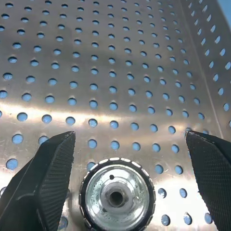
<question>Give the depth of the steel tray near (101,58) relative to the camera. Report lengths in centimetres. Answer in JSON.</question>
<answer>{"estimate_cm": 20}</answer>
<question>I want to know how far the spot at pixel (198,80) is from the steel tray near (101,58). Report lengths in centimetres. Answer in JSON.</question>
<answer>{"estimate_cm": 12}</answer>
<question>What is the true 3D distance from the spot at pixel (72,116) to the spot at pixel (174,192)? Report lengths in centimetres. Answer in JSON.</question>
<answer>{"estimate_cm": 11}</answer>
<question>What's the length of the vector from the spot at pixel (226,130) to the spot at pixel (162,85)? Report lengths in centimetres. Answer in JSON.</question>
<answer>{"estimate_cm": 8}</answer>
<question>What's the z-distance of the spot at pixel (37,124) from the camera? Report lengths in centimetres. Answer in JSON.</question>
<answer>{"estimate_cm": 16}</answer>
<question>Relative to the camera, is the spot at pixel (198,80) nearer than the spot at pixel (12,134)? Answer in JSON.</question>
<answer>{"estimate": false}</answer>
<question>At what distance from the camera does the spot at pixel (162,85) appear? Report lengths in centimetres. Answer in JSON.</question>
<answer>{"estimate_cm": 21}</answer>
